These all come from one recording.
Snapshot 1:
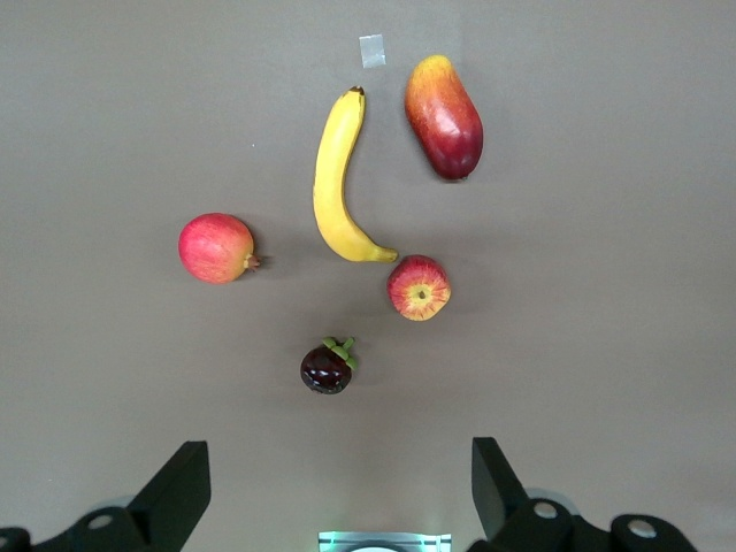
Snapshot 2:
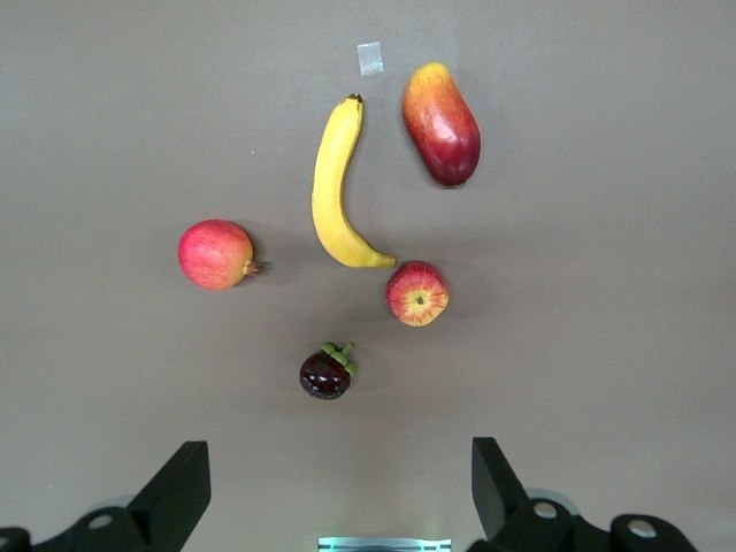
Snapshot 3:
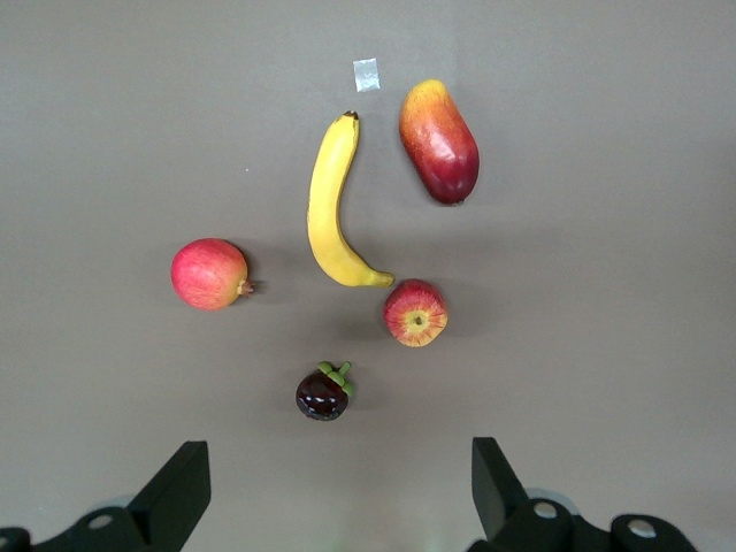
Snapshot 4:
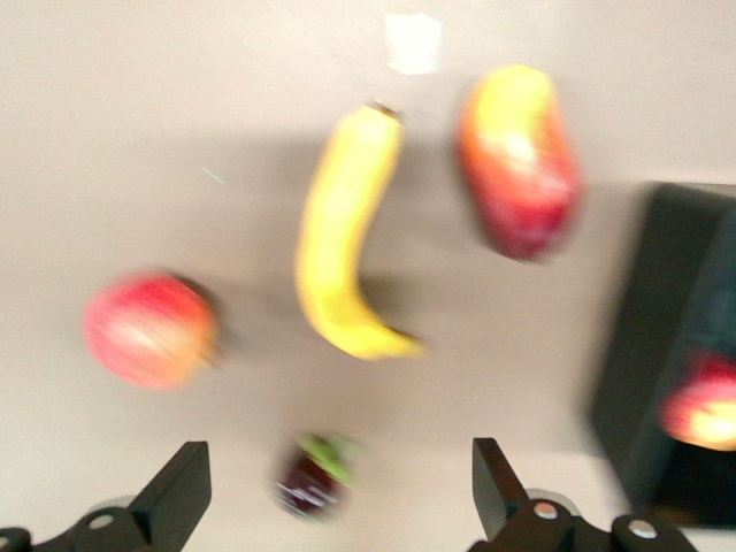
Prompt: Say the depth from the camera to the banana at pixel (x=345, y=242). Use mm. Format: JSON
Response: {"value_mm": 294}

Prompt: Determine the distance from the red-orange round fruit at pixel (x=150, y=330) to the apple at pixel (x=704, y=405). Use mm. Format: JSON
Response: {"value_mm": 392}

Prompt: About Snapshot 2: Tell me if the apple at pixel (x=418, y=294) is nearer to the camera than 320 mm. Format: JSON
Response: {"value": false}

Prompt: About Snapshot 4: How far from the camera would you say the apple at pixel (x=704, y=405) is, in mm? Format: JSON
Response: {"value_mm": 320}

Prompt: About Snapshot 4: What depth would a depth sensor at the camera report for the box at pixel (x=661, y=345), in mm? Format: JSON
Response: {"value_mm": 288}

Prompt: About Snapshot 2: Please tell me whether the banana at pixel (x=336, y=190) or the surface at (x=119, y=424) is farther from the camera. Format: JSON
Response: {"value": "surface at (x=119, y=424)"}

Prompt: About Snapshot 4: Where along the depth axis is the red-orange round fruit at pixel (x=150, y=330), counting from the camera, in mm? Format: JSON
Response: {"value_mm": 293}

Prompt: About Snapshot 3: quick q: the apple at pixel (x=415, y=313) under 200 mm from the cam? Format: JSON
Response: {"value": false}

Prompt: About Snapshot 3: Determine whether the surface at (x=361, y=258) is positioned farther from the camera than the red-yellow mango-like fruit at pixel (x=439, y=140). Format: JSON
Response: {"value": true}

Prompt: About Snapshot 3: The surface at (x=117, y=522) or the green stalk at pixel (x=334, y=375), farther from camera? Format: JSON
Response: {"value": "green stalk at pixel (x=334, y=375)"}

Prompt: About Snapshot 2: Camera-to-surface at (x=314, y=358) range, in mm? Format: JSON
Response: {"value_mm": 533}

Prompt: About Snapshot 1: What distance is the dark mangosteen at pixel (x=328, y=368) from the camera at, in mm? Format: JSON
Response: {"value_mm": 520}

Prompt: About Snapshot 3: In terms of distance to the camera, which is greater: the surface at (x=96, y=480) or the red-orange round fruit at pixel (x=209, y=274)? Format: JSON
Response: {"value": "surface at (x=96, y=480)"}

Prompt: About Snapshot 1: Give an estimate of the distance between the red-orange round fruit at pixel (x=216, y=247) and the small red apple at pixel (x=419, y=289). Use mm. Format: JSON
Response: {"value_mm": 215}

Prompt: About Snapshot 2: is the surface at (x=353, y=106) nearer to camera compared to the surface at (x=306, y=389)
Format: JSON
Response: {"value": true}

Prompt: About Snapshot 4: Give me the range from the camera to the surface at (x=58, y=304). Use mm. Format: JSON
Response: {"value_mm": 354}

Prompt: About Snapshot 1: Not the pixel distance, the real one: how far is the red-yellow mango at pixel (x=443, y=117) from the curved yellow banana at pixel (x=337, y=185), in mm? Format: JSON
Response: {"value_mm": 126}

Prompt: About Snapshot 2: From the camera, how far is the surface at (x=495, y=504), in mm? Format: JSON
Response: {"value_mm": 122}

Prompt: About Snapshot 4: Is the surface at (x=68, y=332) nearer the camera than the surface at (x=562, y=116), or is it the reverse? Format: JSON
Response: {"value": "surface at (x=562, y=116)"}

